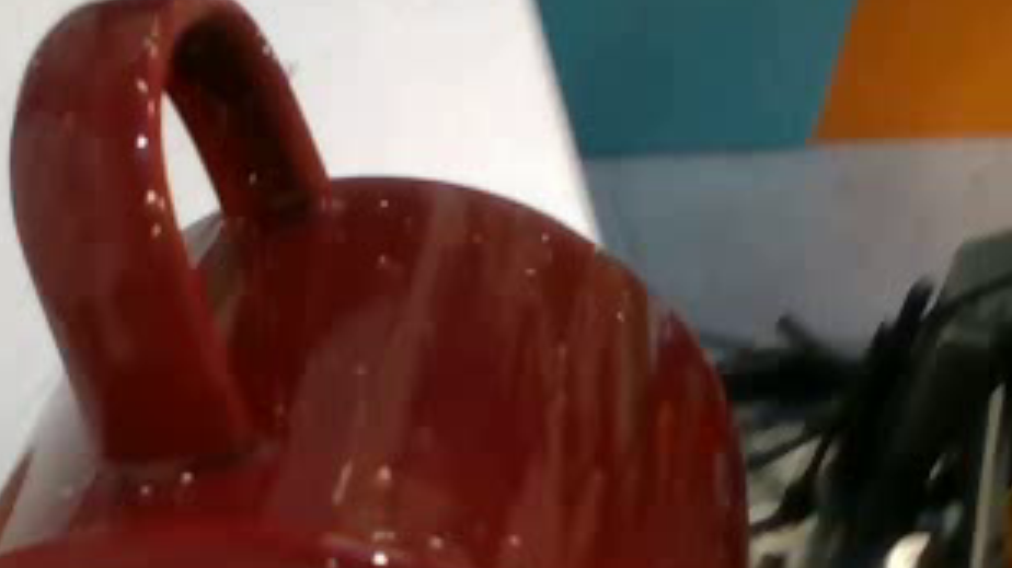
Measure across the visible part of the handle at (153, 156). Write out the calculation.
Real size ≈ 3.4 cm
Endpoints: (98, 5), (254, 434)
Size in the image = √((254 - 98)² + (434 - 5)²) = 456 px
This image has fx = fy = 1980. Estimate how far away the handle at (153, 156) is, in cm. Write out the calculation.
Depth = focal length · real size / size in the image = 1980 · 3.4 / 456 = 14.8 cm
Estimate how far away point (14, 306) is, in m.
0.47
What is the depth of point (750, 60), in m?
1.22
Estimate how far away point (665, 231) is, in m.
1.26
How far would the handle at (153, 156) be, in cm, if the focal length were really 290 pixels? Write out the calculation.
Depth = focal length · real size / size in the image = 290 · 3.4 / 456 = 2.2 cm
